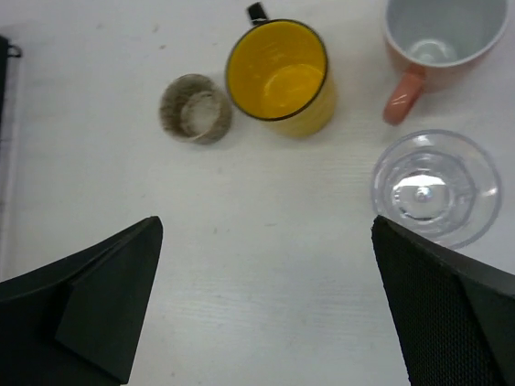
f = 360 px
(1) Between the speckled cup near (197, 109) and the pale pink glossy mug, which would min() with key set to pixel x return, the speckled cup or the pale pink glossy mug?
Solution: the speckled cup
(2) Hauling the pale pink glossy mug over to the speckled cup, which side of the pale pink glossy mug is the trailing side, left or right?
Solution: right
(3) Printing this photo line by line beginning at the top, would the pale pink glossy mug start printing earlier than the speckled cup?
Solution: yes
